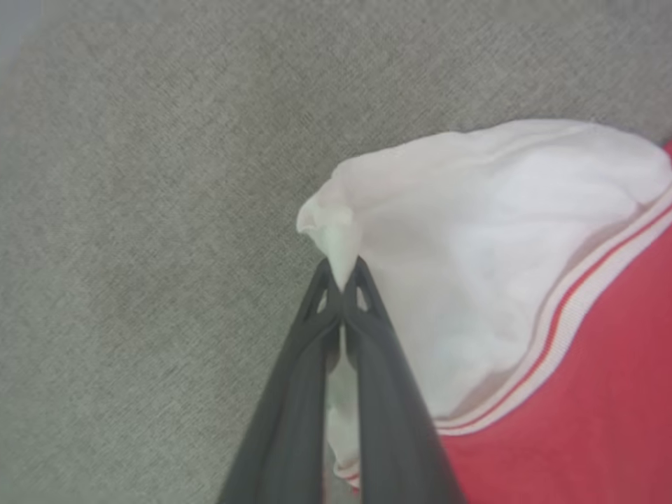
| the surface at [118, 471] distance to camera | 16.0cm |
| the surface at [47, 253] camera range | 15.4cm |
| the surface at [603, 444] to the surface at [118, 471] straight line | 21.9cm |
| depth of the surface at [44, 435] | 16.2cm |
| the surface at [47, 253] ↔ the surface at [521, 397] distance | 21.2cm |
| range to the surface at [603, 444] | 14.3cm |
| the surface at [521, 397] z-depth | 13.8cm |
